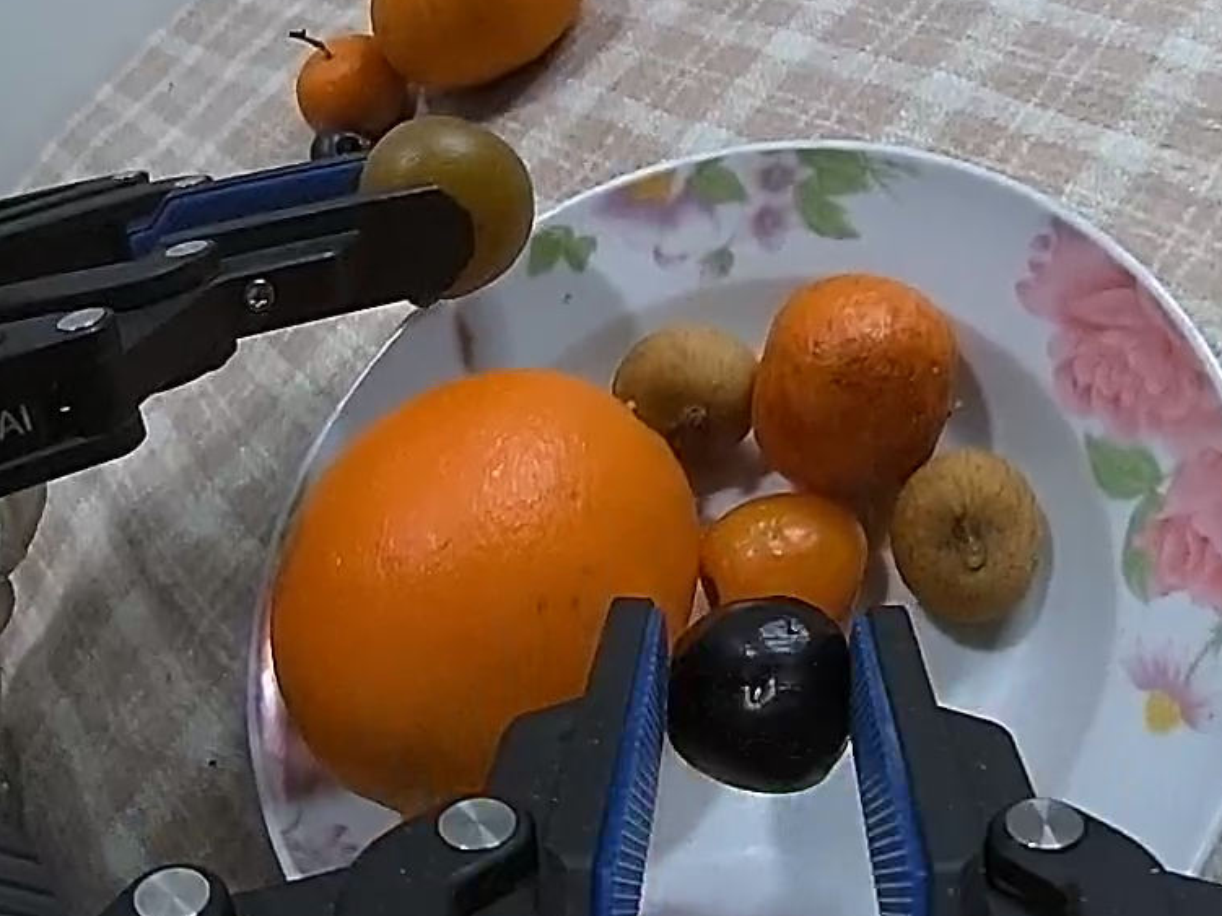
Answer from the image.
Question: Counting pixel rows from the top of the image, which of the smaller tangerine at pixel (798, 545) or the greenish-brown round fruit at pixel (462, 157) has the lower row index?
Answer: the greenish-brown round fruit

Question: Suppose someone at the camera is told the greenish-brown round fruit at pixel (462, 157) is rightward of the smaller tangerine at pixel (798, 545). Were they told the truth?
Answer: no

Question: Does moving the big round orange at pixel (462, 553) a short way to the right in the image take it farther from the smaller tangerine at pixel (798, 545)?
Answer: no

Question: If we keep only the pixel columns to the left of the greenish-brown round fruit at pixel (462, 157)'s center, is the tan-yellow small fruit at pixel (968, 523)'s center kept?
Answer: no

